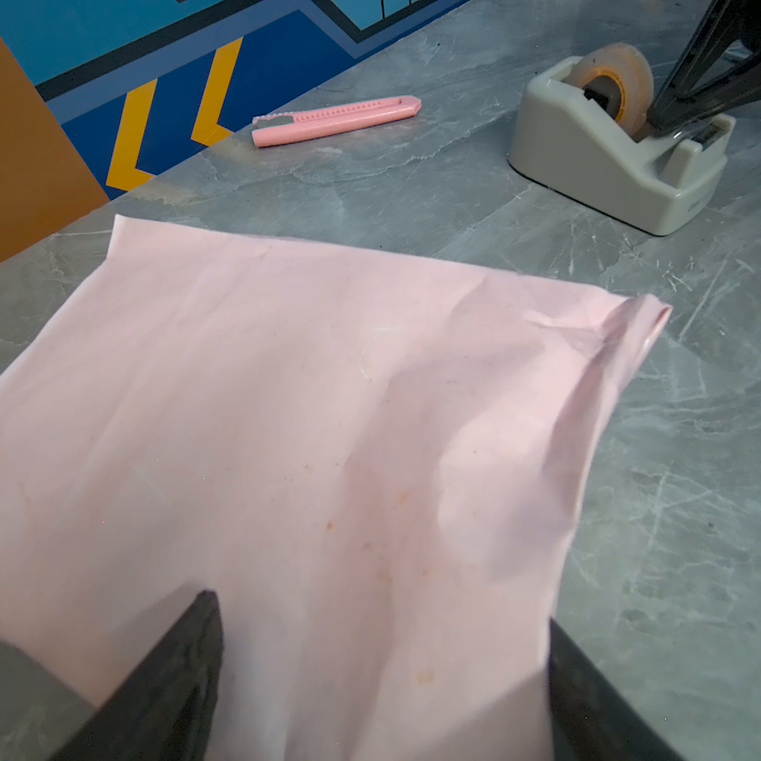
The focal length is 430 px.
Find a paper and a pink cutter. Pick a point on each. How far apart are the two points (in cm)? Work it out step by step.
Paper: at (298, 426), depth ~ 12.1 cm
Pink cutter: at (302, 125), depth ~ 35.4 cm
Gap across the image ~ 20.8 cm
Depth gap = 35.4 - 12.1 = 23.3 cm
Total distance = sqrt(gap across the image**2 + depth gap**2) = sqrt(20.8**2 + 23.3**2) = 31.2 cm
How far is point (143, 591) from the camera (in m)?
0.104
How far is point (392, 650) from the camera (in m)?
0.083
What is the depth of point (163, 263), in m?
0.173
